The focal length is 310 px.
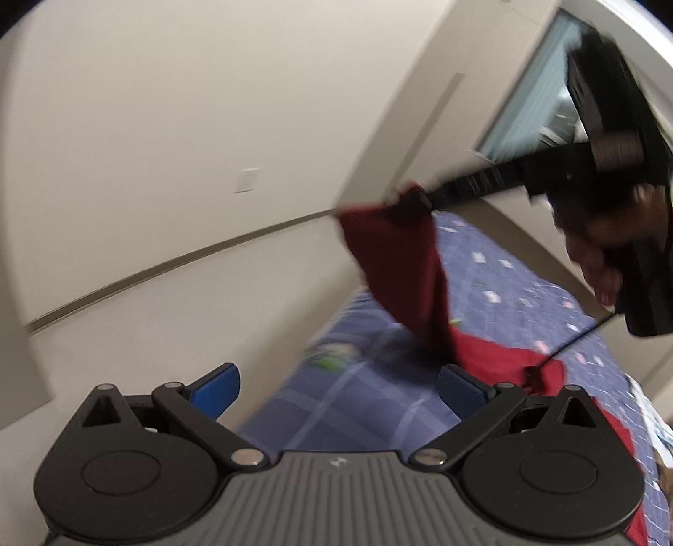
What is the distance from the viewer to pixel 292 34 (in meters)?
0.71

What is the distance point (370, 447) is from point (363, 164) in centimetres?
184.6

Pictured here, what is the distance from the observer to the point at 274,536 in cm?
3.8

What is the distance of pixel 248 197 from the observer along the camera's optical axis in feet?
3.78

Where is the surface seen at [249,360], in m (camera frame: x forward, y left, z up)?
(0.926, 0.282, -0.210)

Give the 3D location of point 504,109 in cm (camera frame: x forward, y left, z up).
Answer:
(166.5, -113.2, 126.2)

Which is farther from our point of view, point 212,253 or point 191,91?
point 212,253

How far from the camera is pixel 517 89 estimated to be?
156.6 cm

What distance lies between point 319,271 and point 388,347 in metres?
1.17

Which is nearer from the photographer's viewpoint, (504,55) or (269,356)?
(269,356)

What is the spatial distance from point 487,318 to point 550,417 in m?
0.50

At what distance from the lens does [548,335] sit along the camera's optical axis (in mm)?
671

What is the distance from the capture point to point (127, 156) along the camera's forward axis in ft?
1.93

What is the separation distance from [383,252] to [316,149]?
1254 millimetres

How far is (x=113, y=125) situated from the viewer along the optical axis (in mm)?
494

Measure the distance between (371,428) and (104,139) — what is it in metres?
0.77

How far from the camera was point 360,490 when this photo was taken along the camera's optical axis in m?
0.05

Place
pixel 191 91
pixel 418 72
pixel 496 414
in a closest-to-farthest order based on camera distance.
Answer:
pixel 496 414
pixel 191 91
pixel 418 72

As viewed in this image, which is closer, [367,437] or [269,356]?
[367,437]

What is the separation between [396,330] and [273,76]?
2.944 feet

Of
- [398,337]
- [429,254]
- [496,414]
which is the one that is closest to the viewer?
[496,414]

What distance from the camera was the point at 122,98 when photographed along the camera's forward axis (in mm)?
465

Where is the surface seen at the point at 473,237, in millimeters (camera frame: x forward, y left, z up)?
(1039, -477, 199)
